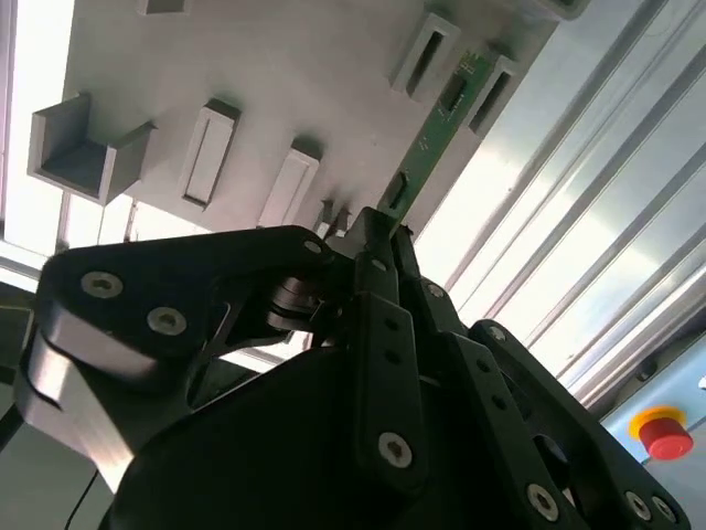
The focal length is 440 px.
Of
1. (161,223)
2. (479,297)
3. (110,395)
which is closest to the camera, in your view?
(110,395)

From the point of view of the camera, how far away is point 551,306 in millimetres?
298

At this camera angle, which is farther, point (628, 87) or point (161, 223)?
point (161, 223)

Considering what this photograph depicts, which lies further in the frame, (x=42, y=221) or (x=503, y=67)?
(x=42, y=221)

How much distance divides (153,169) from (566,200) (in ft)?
0.780

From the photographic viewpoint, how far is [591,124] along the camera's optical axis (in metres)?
0.232

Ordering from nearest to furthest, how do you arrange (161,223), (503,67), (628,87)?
(503,67) < (628,87) < (161,223)

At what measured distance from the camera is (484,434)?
0.077m

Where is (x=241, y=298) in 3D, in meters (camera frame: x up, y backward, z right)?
(-0.009, -0.101, -0.025)

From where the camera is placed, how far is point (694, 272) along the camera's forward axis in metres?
0.279

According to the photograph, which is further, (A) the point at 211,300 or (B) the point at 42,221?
(B) the point at 42,221

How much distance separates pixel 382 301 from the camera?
0.102 m

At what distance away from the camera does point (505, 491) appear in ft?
0.217

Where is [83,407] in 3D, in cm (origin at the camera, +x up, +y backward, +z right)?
(-2.4, -7.1, -4.4)

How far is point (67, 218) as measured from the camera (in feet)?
0.894

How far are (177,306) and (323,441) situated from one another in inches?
1.37

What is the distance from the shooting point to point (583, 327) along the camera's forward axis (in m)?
0.306

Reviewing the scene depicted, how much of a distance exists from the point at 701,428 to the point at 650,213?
0.178m

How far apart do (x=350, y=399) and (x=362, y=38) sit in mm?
185

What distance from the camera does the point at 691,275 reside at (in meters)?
0.281

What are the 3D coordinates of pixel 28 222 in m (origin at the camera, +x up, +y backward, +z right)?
(0.025, -0.273, -0.205)

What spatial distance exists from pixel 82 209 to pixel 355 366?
257 mm

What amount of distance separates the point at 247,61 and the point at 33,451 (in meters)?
1.841
